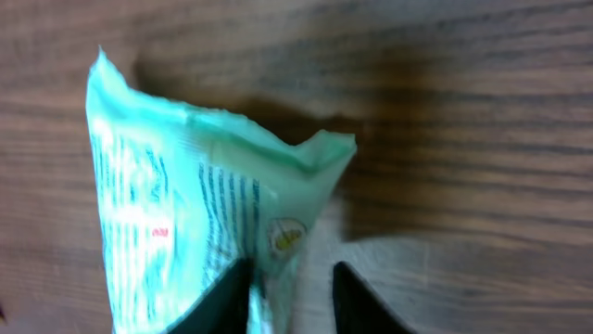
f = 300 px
Input: Give the horizontal offset in the image from the fingertips to the snack bag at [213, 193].
Output: Roughly 2.5 cm to the left for the snack bag.
Input: To aim the TCP right at the snack bag, is that up or down in the image?
Output: Camera frame says up.
Input: How deep is the snack bag relative to the fingertips, in the gripper's pointing direction?
Output: Roughly 0.9 cm.
